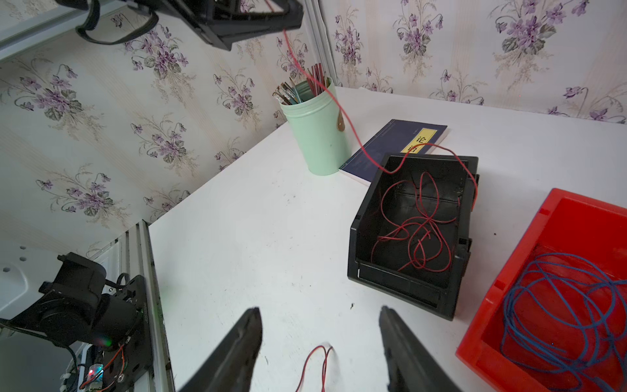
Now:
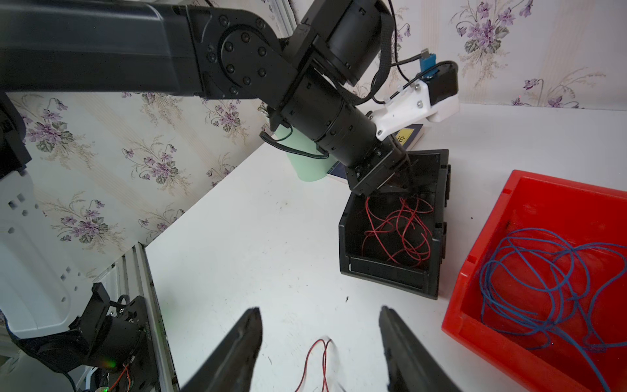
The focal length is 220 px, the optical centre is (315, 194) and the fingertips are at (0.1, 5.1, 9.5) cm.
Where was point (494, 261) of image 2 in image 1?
[520, 286]
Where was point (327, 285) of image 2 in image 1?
[331, 288]
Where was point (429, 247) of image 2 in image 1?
[449, 263]
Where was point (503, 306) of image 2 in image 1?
[526, 337]
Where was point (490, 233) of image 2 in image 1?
[523, 257]
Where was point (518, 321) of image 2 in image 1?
[542, 356]
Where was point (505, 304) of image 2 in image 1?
[529, 336]
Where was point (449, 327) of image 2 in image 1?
[465, 354]
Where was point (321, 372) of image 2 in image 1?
[319, 381]
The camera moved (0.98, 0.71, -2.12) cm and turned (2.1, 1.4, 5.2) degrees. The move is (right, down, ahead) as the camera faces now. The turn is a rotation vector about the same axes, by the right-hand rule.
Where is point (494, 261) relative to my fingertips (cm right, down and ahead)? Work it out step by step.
Same point in image 1: (520, 286)
Lens distortion: small
With the camera's turn undone = (520, 286) rotated by (-2.1, -1.4, -5.2) degrees = (521, 275)
Shift in x = 521 - 494 = 27 px
Pixels from centre = 521 - 315 = 206 px
Depth = (focal length * move right - pixels from centre * move ahead) / shift = (220 * 0.98 - 206 * (-2.12)) / 27 = (215.6 - (-436.72)) / 27 = 652.32 / 27 = 24.2 cm
Right of the camera ≈ 19.7 cm
Down from the camera ≈ 6.8 cm
From the fingertips = (right, down, depth) - fingertips = (19.7, 6.8, 24.2) - (0.1, 5.1, 9.5) = (19.6, 1.7, 14.7) cm
Would closing now pinch that exact spot? no
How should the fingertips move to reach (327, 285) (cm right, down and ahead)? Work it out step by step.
Same point in image 1: (331, 288)
Lens distortion: small
With the camera's turn undone = (331, 288) rotated by (-2.1, -1.4, -5.2) degrees = (335, 296)
Shift in y = 296 - 285 = 11 px
Pixels from centre = 296 - 194 = 102 px
Depth = (focal length * move down - pixels from centre * move ahead) / shift = (220 * 0.71 - 102 * (-2.12)) / 11 = (156.2 - (-216.24)) / 11 = 372.44 / 11 = 33.9 cm
Right of the camera ≈ 1.8 cm
Down from the camera ≈ 13.0 cm
From the fingertips = (right, down, depth) - fingertips = (1.8, 13.0, 33.9) - (0.1, 5.1, 9.5) = (1.7, 7.9, 24.4) cm
Would closing now pinch that exact spot? no
